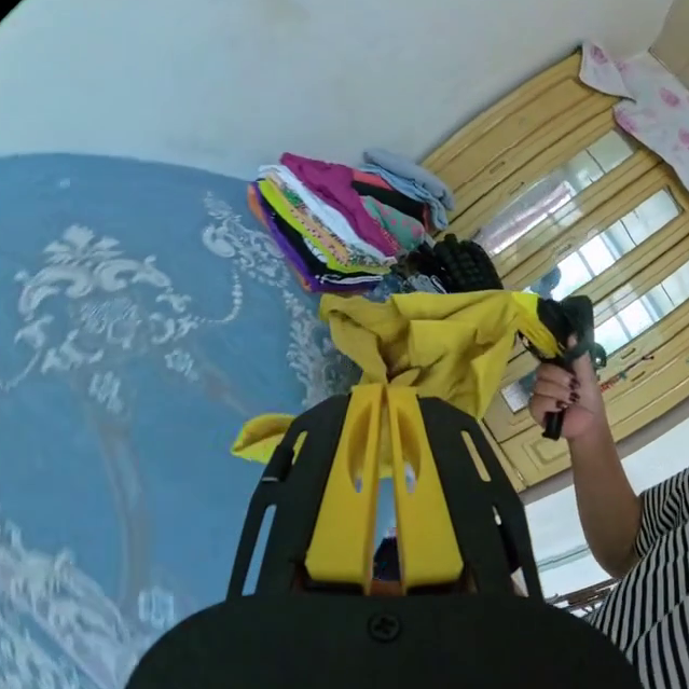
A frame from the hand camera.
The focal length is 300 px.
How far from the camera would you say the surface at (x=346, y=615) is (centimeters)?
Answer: 4.1
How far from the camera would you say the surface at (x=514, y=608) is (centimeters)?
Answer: 3.7
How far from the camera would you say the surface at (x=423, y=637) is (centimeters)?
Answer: 3.5
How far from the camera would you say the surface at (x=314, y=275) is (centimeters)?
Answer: 51.7
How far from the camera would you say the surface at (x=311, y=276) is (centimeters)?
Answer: 51.5
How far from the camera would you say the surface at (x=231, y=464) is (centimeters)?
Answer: 26.7
